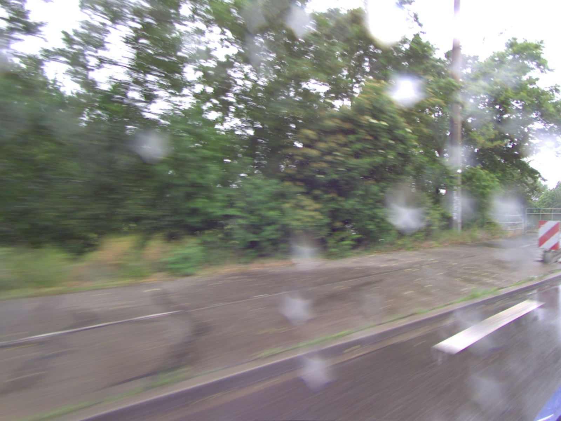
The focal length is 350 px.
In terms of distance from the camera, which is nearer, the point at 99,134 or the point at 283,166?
the point at 99,134

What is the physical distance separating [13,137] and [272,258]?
6288 mm

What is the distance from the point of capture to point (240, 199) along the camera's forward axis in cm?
815

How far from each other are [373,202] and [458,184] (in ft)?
12.7

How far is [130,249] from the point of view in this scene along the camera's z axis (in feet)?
22.2

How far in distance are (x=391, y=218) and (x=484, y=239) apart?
6489 mm

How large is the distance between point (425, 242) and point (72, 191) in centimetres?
1024

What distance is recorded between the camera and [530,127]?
19030mm

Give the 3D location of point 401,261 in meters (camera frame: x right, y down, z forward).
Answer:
(3.01, 1.23, 8.52)

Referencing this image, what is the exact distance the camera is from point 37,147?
8702 millimetres

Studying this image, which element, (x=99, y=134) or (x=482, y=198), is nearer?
(x=99, y=134)

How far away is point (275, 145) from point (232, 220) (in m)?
2.49

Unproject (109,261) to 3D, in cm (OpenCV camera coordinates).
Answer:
(-317, 92, 665)

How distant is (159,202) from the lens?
7.75 meters

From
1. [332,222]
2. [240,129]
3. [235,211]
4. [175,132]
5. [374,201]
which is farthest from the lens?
[240,129]

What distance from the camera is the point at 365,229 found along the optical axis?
9.75 metres

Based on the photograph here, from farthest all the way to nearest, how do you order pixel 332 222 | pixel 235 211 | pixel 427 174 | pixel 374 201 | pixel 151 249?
pixel 427 174, pixel 374 201, pixel 332 222, pixel 235 211, pixel 151 249

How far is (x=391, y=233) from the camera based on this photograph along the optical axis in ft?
35.1

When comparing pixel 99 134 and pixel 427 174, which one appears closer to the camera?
pixel 99 134

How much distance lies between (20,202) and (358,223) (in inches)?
367

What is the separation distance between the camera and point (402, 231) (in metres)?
12.6

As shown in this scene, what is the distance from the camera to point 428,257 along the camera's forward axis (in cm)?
923

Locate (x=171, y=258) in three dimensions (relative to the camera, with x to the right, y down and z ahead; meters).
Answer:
(-2.10, 0.88, 6.87)
